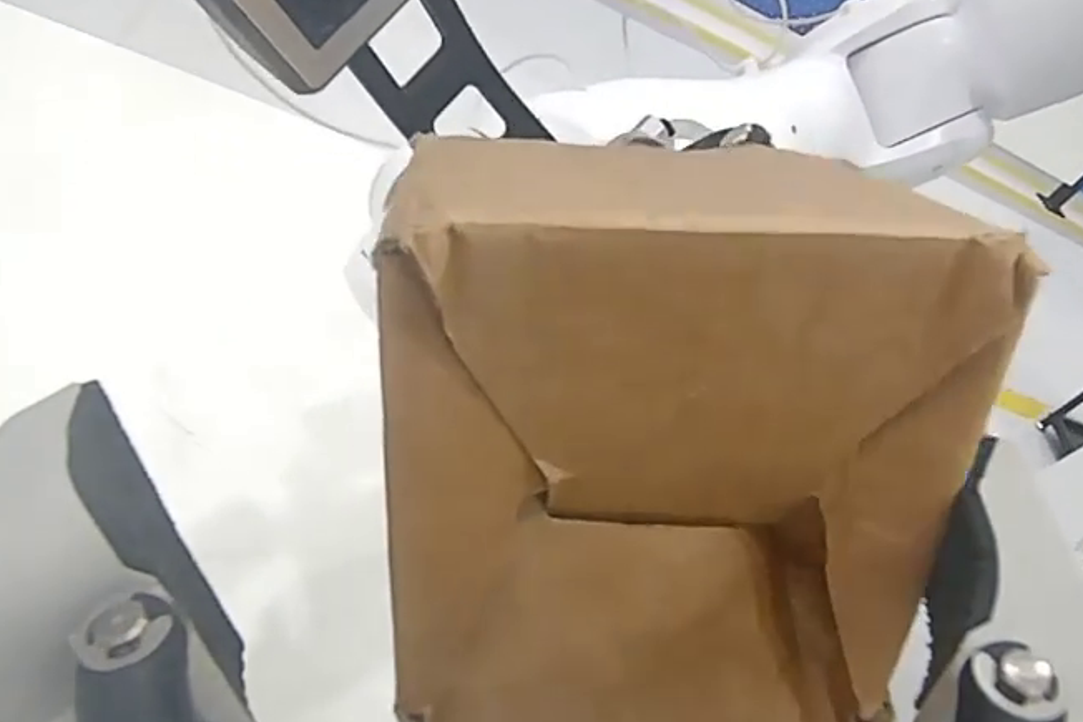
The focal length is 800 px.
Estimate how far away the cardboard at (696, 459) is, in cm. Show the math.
Physical size ≈ 7.8 cm
Edges: (385, 450), (969, 467)
Apparent size = √((969 - 385)² + (467 - 450)²) = 584 px
Distance = focal length × physical size / apparent size = 800 × 7.8 / 584 = 10.7 cm
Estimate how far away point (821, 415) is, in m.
0.104
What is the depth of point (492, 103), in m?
0.232
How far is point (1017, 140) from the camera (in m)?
3.640
